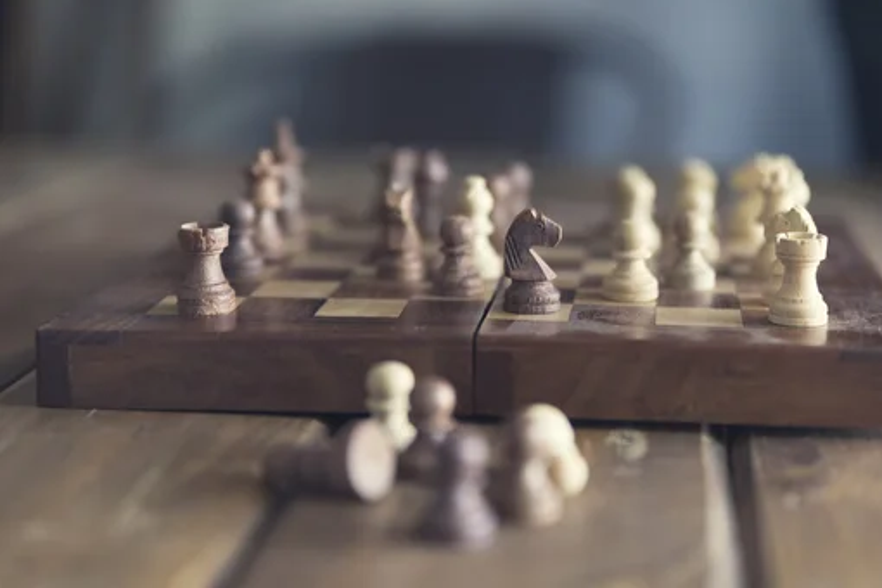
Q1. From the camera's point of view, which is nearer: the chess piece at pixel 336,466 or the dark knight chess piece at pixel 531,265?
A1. chess piece

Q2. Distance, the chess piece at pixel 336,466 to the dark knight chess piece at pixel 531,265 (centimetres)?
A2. 13.2

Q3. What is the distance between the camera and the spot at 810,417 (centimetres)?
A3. 66.3

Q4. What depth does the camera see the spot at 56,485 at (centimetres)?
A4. 62.8

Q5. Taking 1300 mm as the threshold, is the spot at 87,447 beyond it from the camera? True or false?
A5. false

